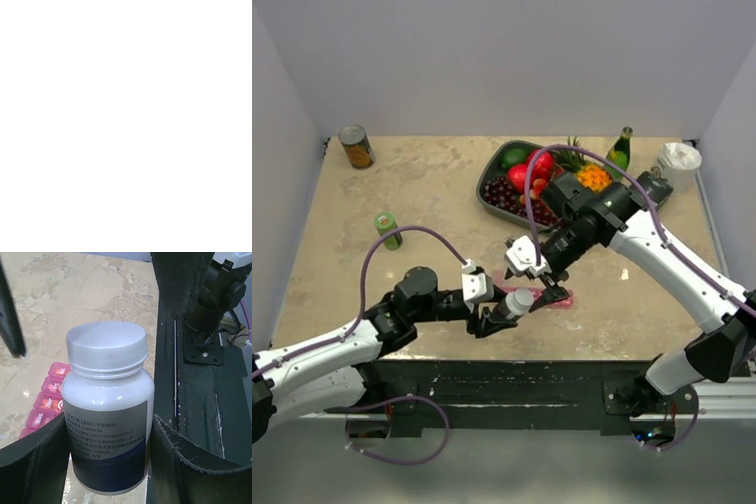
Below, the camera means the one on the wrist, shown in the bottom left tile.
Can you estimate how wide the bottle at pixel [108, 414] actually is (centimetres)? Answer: 4.5
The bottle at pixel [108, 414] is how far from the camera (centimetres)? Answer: 9.9
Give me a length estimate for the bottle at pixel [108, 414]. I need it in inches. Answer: 3.8
